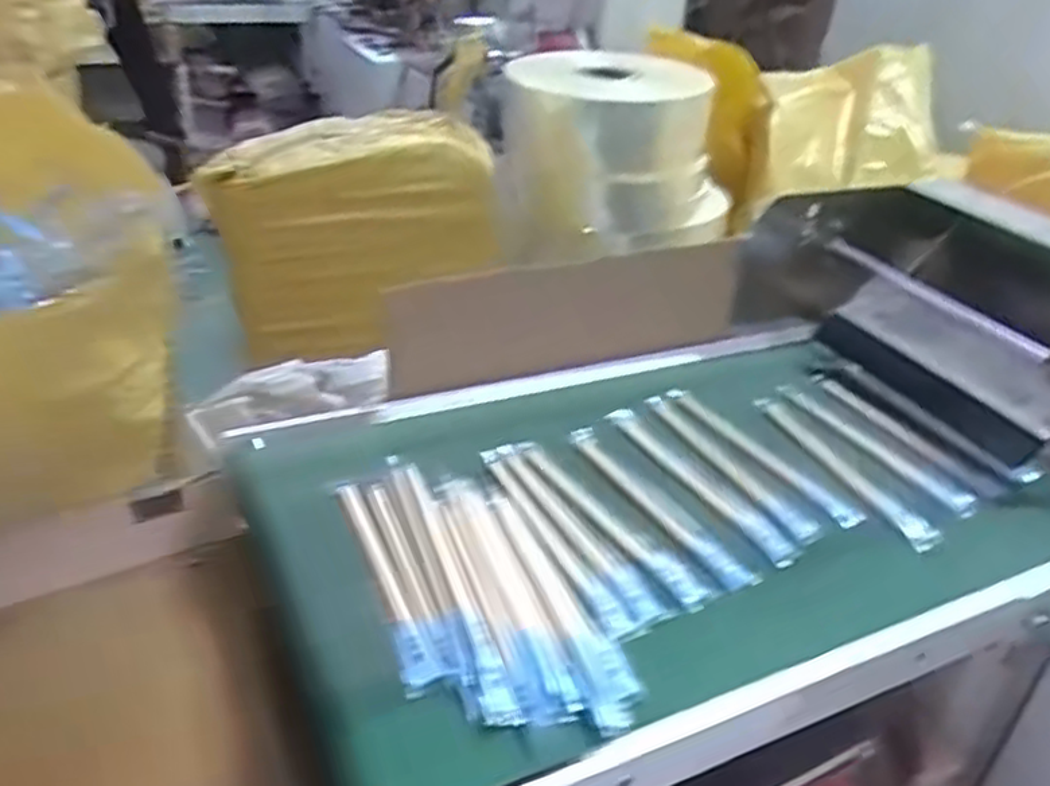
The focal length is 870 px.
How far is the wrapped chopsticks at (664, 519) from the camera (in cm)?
72.8
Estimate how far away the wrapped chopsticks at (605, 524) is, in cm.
71.2
